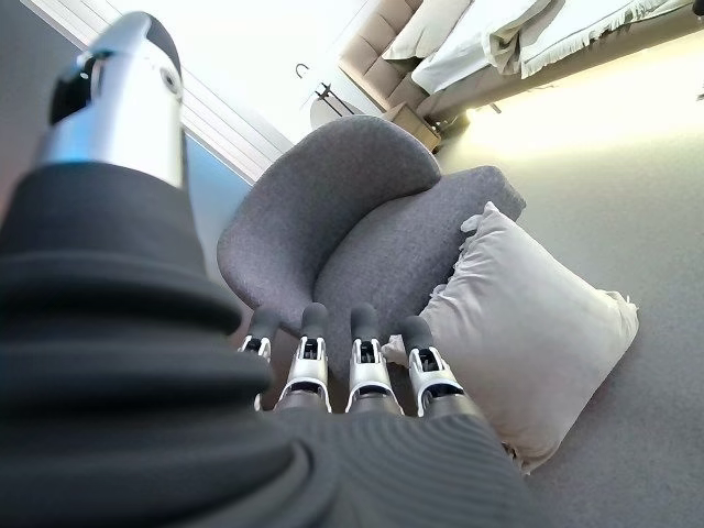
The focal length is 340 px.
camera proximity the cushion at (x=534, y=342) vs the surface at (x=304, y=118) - the cushion at (x=534, y=342)
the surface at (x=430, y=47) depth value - 2.11 m
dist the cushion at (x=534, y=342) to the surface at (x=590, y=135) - 0.95 m
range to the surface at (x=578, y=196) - 1.07 m
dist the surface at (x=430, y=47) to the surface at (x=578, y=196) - 1.47 m
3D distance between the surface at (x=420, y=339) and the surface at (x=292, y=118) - 2.29 m
